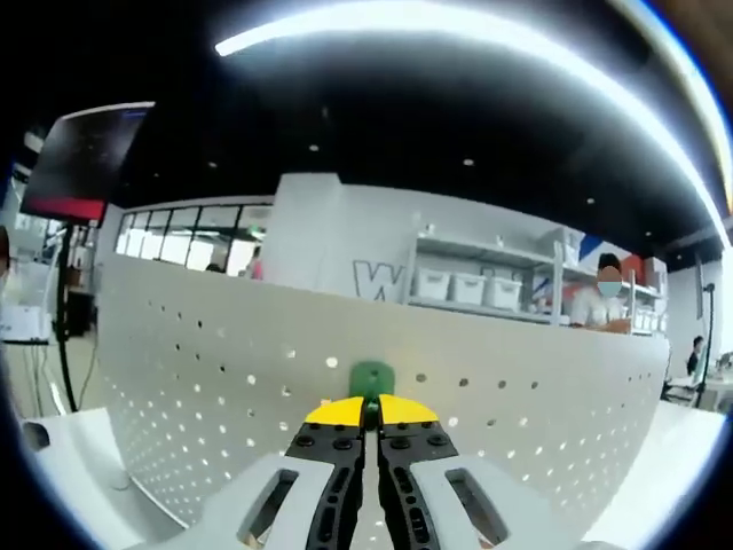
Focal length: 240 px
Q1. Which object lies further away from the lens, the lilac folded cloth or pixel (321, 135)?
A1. not in frame

Q2. what depth is pixel (238, 205) at
A2. approximately 3.43 m

Q3. Can you tell if pixel (305, 215) is more than 4 m away from the camera? Return a boolean.
A3. false

Q4. Locate a green hook assembly and estimate the distance from the camera (metres).
A4. (369, 378), 0.12 m

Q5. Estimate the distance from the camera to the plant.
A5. no plant in view

